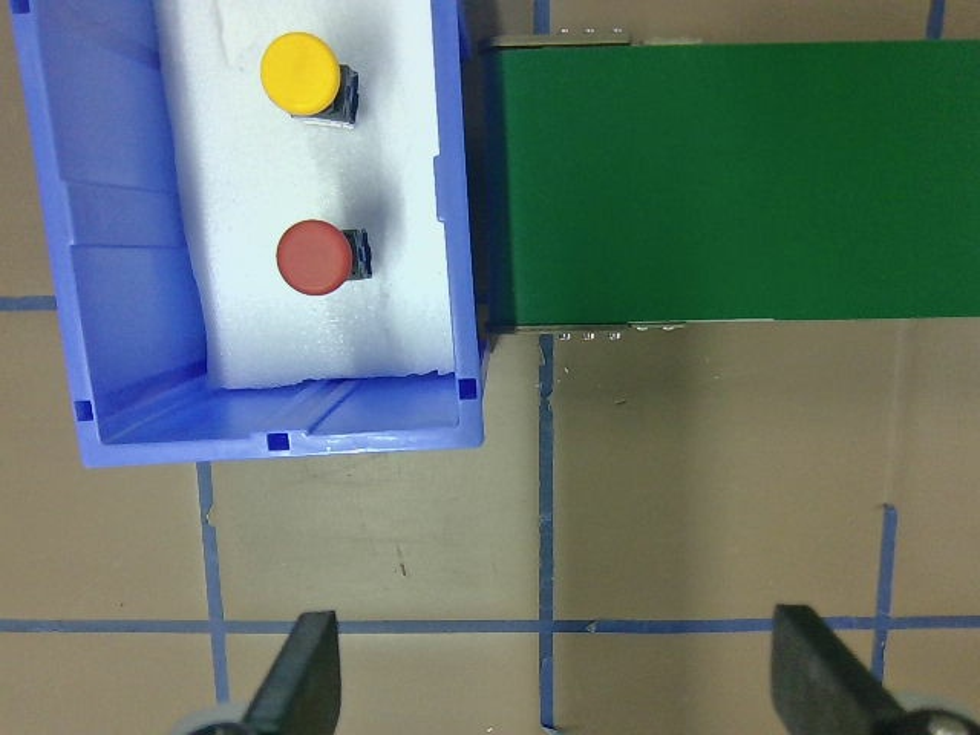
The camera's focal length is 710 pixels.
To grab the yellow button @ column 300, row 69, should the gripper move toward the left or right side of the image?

Left.

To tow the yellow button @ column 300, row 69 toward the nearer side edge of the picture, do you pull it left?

Yes.

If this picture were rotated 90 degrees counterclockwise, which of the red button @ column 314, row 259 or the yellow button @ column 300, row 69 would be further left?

The yellow button.

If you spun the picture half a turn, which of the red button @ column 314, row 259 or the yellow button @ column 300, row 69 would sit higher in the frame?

The red button.

